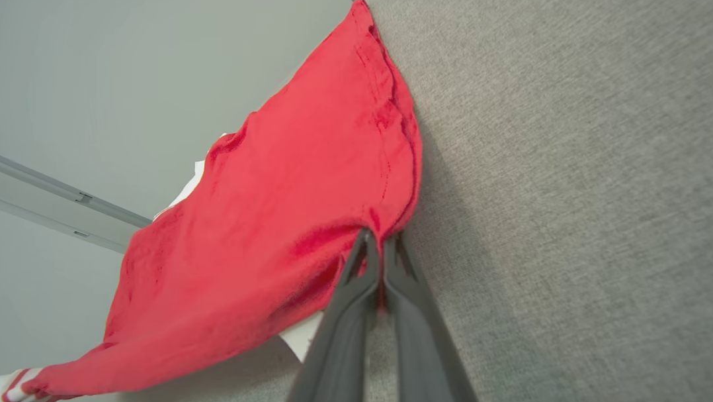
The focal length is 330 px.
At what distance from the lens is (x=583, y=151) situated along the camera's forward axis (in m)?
0.12

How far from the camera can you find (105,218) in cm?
106.3

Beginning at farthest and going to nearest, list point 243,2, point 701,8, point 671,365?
point 243,2, point 701,8, point 671,365

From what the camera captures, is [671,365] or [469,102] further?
[469,102]

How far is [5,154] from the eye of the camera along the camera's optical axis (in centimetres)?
90.1

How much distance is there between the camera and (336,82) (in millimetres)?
271

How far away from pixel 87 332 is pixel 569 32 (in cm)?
119.8

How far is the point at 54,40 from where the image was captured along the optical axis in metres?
0.69

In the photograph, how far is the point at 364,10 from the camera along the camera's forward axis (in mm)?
305

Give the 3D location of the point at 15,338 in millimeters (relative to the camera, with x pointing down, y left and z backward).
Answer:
(334, 832, -774)

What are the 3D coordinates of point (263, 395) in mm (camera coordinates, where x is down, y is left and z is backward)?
(115, 55, -192)

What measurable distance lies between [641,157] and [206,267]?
30.2 cm

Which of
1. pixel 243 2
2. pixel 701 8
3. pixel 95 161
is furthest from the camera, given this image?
pixel 95 161

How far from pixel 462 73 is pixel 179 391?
1.025 ft

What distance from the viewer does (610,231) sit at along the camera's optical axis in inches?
4.04

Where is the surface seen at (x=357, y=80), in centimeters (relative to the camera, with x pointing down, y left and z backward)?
(-8.9, -0.1, -24.4)

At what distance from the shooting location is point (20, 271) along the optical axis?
2.750 feet

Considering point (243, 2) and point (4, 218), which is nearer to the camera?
point (243, 2)

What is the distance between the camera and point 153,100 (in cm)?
81.7

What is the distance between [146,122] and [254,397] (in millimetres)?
881

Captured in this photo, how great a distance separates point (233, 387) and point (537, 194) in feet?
0.71

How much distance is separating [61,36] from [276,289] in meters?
0.88

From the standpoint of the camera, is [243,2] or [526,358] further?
[243,2]
